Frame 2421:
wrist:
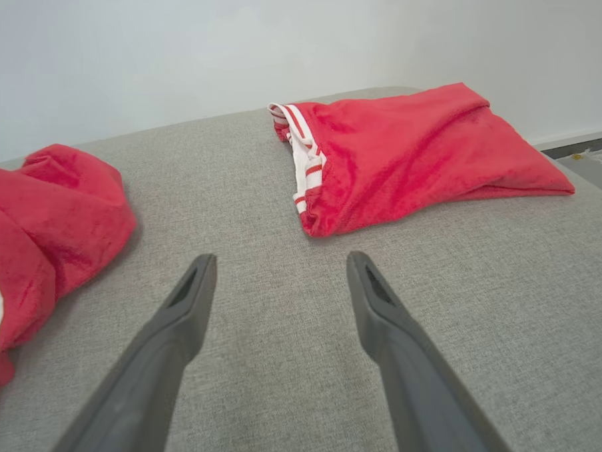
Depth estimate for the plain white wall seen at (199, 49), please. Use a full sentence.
The plain white wall seen at (199, 49) has a depth from the camera of 0.564 metres.
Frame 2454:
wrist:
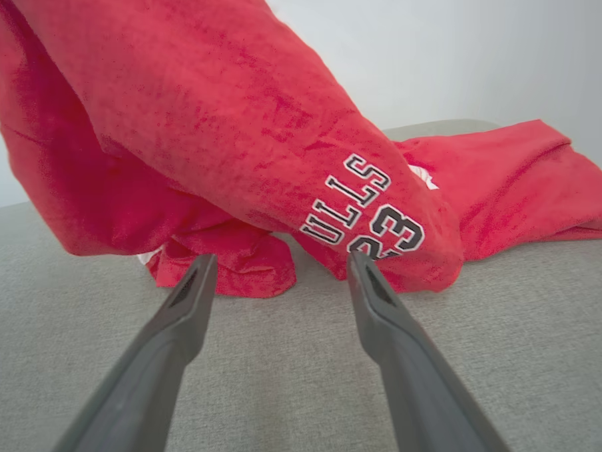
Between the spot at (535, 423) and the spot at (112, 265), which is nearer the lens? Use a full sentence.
From the camera's viewpoint, the closer of the spot at (112, 265) and the spot at (535, 423) is the spot at (535, 423).
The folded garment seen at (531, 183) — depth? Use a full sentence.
From where the picture was taken, the folded garment seen at (531, 183) is about 0.251 metres away.
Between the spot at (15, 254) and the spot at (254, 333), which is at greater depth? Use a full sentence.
From the camera's viewpoint, the farther of the spot at (15, 254) and the spot at (254, 333) is the spot at (15, 254).
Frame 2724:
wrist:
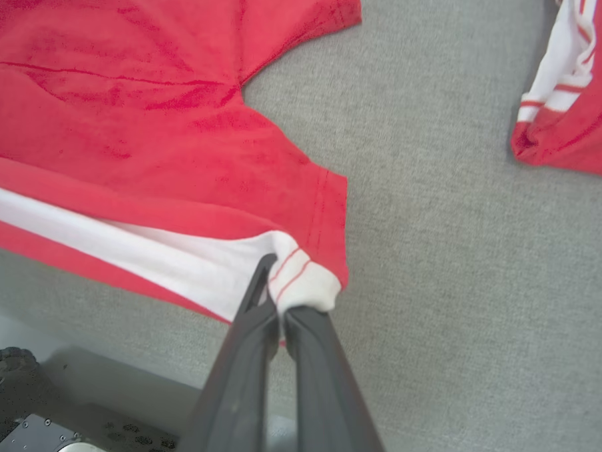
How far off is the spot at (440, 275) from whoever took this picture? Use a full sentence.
In camera coordinates, the spot at (440, 275) has a depth of 0.196 metres.
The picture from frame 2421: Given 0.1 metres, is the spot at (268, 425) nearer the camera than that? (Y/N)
N.
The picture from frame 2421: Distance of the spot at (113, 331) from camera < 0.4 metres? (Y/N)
Y.
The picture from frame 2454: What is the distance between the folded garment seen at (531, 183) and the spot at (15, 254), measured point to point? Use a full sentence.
A string stretched from the folded garment seen at (531, 183) to the spot at (15, 254) would measure 0.473 metres.
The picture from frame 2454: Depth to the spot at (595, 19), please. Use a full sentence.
The depth at the spot at (595, 19) is 0.612 metres.
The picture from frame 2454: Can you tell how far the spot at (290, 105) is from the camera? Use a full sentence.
From where the picture was taken, the spot at (290, 105) is about 0.140 metres away.
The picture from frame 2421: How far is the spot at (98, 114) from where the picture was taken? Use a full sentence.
The distance between the lens and the spot at (98, 114) is 0.574 metres.
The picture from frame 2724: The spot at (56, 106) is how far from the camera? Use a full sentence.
Measured from the camera, the spot at (56, 106) is 0.220 metres away.
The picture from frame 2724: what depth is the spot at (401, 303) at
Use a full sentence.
The distance between the lens and the spot at (401, 303) is 0.194 metres.
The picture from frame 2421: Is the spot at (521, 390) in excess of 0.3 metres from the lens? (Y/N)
N.
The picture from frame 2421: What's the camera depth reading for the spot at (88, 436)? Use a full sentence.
Judging by eye, the spot at (88, 436) is 0.051 metres from the camera.
